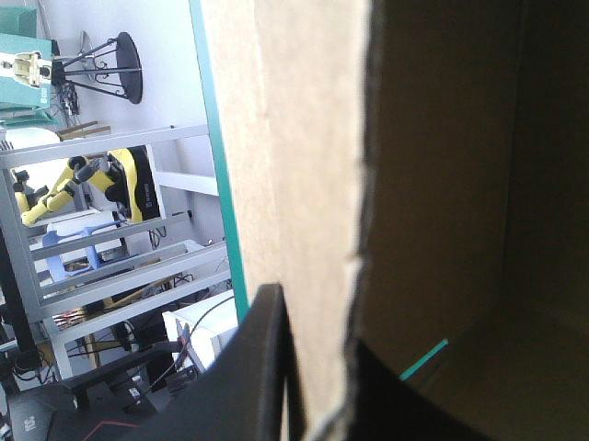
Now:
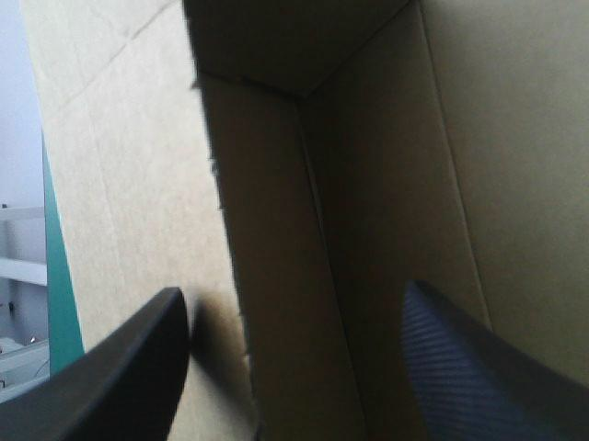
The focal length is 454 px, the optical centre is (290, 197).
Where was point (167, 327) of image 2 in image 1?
on the gripper
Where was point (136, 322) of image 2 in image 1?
on the gripper
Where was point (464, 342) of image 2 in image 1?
on the gripper
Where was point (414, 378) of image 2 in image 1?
on the gripper
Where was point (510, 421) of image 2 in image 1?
on the gripper
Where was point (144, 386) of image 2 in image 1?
on the gripper
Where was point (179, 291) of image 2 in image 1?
on the gripper
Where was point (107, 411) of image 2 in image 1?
on the gripper
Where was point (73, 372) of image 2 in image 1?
on the gripper
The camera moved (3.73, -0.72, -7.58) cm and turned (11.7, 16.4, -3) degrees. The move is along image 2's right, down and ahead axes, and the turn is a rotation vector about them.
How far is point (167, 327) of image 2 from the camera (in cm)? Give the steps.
In image 1: it moves with the camera, so can't triangulate
Depth: about 10.2 cm
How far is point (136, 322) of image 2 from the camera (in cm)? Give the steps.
In image 1: it moves with the camera, so can't triangulate
Depth: about 9.5 cm
